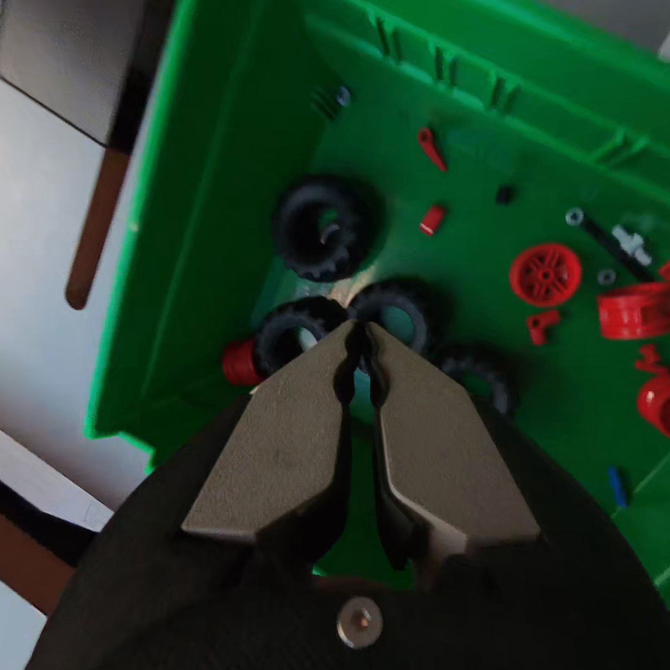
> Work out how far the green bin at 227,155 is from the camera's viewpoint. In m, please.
Approximately 0.171 metres.
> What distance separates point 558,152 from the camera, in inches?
Approximately 5.9 inches.
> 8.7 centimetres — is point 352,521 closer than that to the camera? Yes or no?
No.
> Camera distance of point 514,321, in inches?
Approximately 8.2 inches.
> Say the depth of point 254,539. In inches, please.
Approximately 2.4 inches.
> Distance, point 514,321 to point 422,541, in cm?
Approximately 17.3 centimetres.
